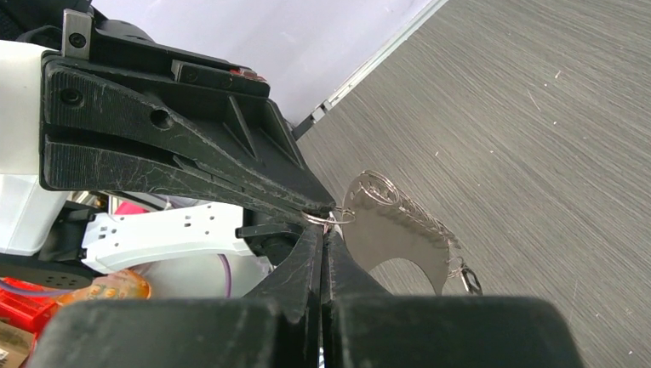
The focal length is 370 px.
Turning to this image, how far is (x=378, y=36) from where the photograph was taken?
2.291 feet

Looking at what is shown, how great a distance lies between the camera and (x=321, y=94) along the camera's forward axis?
0.740 meters

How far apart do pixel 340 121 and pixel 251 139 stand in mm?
464

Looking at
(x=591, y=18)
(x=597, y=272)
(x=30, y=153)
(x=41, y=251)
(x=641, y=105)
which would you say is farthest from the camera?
(x=591, y=18)

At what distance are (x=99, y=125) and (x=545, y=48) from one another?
50.4 centimetres

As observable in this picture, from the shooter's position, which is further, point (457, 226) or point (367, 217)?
point (457, 226)

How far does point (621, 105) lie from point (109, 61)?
46.2cm

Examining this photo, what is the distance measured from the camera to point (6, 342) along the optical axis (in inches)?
87.80

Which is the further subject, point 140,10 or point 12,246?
point 140,10

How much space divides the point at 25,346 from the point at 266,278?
3.014m

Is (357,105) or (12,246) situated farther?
(357,105)

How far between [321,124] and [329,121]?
0.69 inches

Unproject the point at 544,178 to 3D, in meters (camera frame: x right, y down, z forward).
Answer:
(0.239, -0.006, 0.396)

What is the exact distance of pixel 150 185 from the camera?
6.43 inches

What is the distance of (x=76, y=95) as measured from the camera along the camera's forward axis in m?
0.144

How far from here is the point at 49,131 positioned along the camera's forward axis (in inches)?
5.89

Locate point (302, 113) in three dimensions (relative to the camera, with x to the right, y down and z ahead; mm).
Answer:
(-46, -142, 750)

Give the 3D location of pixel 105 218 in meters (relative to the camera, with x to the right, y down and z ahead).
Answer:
(-0.263, 0.042, 0.441)

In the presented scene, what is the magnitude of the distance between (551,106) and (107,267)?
0.558 metres

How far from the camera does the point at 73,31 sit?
148 mm

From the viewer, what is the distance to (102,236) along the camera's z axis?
0.432 metres

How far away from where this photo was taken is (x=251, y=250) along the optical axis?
16.85 inches

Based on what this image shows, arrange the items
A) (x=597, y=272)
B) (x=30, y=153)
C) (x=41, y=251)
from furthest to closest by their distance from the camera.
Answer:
1. (x=41, y=251)
2. (x=597, y=272)
3. (x=30, y=153)
